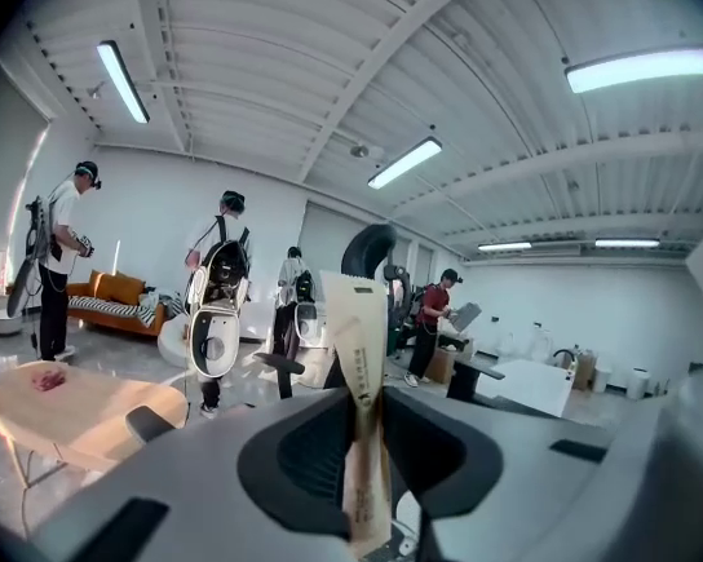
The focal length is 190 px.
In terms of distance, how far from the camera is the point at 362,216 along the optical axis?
379.2 centimetres

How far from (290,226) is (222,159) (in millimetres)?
1549

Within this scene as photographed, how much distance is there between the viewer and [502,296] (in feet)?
13.257

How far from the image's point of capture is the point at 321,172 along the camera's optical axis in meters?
2.983

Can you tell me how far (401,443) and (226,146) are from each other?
12.257 feet

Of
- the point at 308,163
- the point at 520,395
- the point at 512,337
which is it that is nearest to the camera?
the point at 520,395

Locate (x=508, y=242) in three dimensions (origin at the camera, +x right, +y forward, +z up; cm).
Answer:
(316.3, 323.2, 84.4)

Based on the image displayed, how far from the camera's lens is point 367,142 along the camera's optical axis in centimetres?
215.6

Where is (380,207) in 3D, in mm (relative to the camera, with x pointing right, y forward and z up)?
(562, 3738, 1475)

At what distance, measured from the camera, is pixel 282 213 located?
10.224ft

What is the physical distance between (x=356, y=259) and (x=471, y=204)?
11.489ft

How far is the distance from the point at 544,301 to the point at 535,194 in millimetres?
2678

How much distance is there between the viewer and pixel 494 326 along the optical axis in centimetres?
408.1

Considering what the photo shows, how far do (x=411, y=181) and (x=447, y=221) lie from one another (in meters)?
1.411

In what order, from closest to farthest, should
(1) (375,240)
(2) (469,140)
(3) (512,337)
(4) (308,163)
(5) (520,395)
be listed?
(1) (375,240) < (5) (520,395) < (2) (469,140) < (4) (308,163) < (3) (512,337)

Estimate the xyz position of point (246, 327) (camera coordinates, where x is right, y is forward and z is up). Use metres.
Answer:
(-1.666, 2.845, -0.711)

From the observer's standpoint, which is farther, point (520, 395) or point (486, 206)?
point (486, 206)

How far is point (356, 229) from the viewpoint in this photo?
12.642 feet

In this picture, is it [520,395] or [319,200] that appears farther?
[319,200]

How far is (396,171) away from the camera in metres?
2.118

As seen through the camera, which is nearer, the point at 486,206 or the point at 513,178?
the point at 513,178

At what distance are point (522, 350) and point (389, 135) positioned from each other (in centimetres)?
495.8

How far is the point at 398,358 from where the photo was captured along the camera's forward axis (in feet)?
11.235
